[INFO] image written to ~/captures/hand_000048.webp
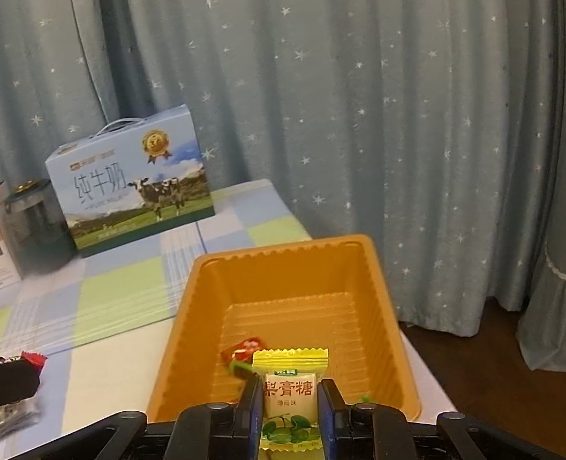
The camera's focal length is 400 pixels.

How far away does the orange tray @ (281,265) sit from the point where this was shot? Roughly 482 mm
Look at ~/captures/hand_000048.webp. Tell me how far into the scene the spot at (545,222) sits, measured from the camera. Roughly 1180 mm
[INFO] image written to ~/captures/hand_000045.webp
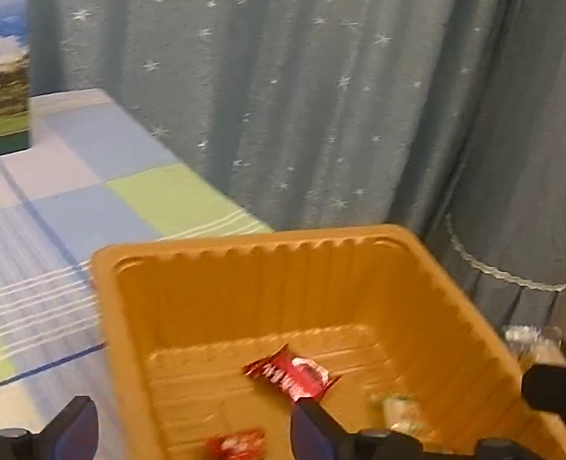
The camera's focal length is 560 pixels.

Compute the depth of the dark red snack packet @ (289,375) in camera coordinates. Roughly 314 mm
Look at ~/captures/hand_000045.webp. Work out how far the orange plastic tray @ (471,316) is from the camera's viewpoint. Roughly 316 mm
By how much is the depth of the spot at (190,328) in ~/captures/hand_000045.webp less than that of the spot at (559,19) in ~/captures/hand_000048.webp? 532 mm
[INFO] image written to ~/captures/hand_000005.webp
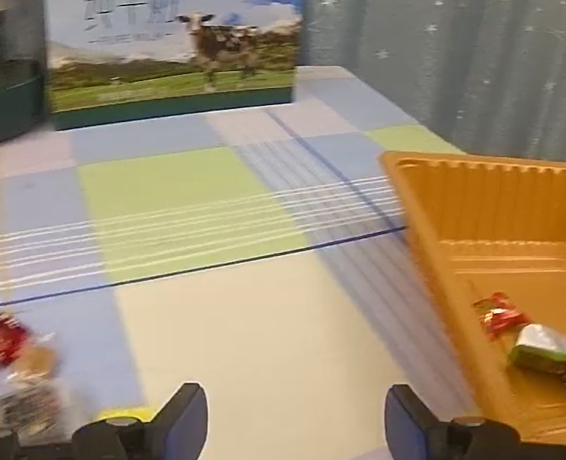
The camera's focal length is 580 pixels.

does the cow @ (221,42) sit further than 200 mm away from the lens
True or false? True
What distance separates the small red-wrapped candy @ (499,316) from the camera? Roughly 350 mm
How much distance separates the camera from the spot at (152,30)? Roughly 551 mm
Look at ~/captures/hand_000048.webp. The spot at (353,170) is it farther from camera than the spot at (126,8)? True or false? True
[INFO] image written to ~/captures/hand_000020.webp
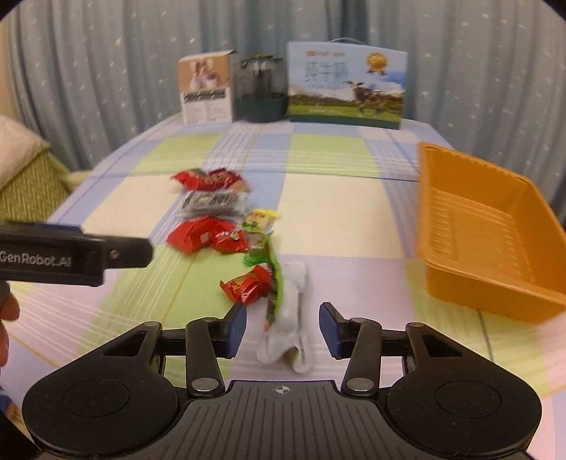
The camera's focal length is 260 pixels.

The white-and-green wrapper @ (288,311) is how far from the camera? Roughly 184 mm
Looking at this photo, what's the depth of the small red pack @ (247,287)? Roughly 213 mm
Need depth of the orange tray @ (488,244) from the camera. Roughly 266 mm
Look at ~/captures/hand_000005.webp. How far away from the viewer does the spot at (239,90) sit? Roughly 625 mm
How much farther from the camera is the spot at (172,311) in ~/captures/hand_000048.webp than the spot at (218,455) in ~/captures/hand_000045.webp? 247 mm
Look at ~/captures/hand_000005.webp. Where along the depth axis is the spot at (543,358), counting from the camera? Roughly 319 mm
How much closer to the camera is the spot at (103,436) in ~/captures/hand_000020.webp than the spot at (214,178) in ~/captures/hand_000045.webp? 1026 mm
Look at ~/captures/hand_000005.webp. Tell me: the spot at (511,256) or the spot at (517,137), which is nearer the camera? The spot at (511,256)
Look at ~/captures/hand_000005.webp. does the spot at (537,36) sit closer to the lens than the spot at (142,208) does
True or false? False
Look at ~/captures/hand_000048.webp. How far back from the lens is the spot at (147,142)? Roughly 660 mm
